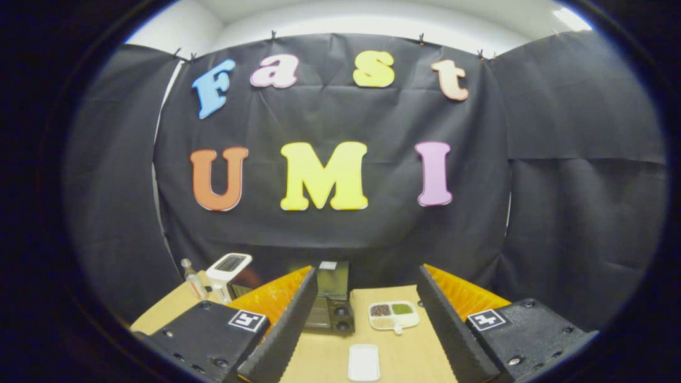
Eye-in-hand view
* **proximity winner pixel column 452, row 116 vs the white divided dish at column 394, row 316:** white divided dish at column 394, row 316
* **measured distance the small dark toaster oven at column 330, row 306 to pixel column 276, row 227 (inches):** 19
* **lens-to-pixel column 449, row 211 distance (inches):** 31
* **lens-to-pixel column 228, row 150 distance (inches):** 31
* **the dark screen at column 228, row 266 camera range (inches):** 24
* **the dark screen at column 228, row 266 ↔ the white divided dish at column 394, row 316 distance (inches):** 24
